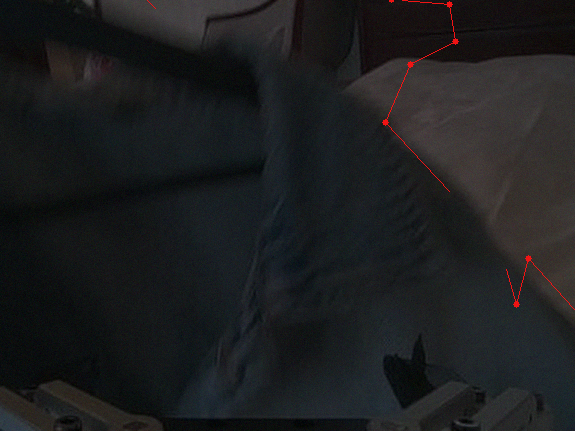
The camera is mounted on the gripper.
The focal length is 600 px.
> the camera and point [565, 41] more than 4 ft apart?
Yep
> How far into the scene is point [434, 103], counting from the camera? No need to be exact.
About 4 ft.
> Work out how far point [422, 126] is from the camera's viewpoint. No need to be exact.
About 3 ft from the camera.
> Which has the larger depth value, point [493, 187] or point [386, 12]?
Looks like point [386, 12].
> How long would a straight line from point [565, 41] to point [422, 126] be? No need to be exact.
About 7 ft.
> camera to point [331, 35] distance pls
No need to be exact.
I'd say 10 ft.
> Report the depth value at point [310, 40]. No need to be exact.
10 ft.
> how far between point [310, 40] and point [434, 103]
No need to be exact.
About 6 ft.
